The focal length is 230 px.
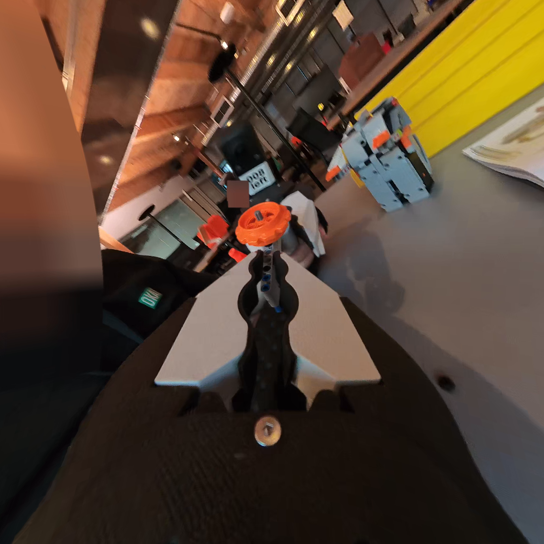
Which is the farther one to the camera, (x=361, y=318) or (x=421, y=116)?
(x=421, y=116)

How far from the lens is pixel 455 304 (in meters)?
0.164

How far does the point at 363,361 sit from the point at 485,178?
27.3 centimetres

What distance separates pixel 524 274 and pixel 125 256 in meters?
0.467

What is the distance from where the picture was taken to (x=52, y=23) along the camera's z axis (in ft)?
7.829

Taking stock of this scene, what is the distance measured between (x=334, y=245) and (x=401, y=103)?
0.207 m

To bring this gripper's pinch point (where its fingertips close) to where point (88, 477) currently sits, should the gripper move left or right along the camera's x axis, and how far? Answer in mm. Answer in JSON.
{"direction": "left", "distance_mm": 36}

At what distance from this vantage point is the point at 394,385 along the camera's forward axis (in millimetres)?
63

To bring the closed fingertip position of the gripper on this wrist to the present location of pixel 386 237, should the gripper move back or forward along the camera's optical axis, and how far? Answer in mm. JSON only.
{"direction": "forward", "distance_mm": 131}

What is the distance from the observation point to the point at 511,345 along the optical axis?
126mm

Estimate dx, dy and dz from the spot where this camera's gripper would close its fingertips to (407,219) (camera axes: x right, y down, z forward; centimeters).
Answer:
(16.6, -5.1, 12.5)

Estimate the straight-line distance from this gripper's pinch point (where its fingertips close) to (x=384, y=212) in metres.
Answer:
0.253

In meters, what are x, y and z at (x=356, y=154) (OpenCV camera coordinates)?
(0.106, -0.148, 0.288)

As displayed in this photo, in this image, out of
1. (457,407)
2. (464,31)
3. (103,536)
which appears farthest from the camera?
(464,31)

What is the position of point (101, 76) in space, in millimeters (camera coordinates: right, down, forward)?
(-2016, -2300, 2691)

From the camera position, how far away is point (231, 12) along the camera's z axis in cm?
380.7

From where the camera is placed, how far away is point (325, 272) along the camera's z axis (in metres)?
0.336

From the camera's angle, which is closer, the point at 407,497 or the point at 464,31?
the point at 407,497

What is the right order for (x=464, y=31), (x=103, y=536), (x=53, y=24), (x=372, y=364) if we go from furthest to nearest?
(x=53, y=24) → (x=464, y=31) → (x=372, y=364) → (x=103, y=536)

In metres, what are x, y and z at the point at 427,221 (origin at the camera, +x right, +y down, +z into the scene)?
(0.169, -0.055, 0.248)

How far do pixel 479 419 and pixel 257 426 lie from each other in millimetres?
132

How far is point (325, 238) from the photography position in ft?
1.390

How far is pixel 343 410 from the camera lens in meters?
0.061

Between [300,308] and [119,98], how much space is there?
13.101ft

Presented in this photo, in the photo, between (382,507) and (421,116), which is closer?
(382,507)

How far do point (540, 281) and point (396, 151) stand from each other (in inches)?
7.51

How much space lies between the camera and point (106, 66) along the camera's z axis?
260.7cm
